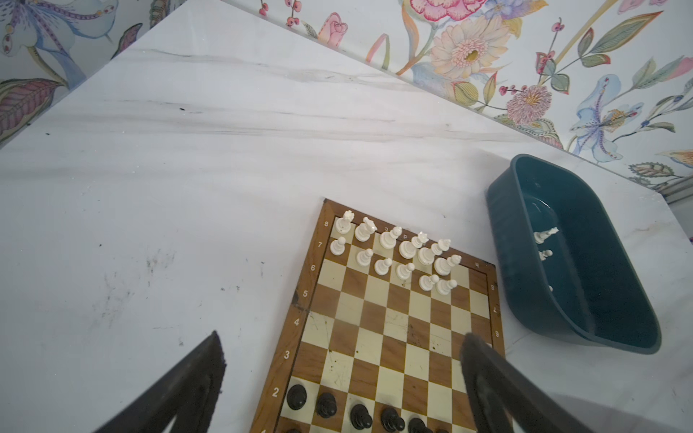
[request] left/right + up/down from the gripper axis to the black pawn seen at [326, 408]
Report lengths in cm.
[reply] Left: 1.2 cm and down: 12.4 cm
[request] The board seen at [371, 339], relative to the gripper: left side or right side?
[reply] Right
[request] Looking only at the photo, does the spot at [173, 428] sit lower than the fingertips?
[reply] Yes
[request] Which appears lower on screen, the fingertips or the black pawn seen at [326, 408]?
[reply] The black pawn seen at [326, 408]
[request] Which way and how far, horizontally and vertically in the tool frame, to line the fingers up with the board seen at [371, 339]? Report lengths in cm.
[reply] Right: 3.0 cm and down: 12.1 cm
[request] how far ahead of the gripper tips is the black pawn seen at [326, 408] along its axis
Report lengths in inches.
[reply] Around 1.7 in
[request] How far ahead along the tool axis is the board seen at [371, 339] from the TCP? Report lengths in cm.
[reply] Around 9.6 cm
